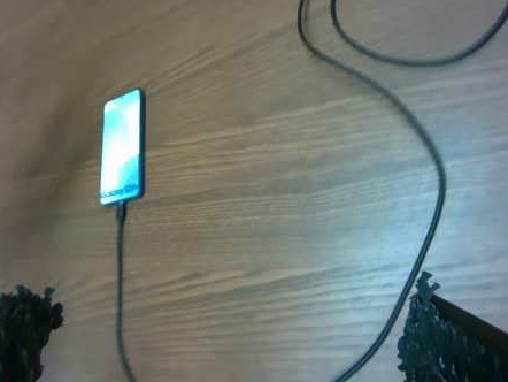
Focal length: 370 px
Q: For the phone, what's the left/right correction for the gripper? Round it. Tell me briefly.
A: Probably 0.15 metres left.
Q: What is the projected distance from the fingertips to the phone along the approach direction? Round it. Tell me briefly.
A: Approx. 0.40 metres.
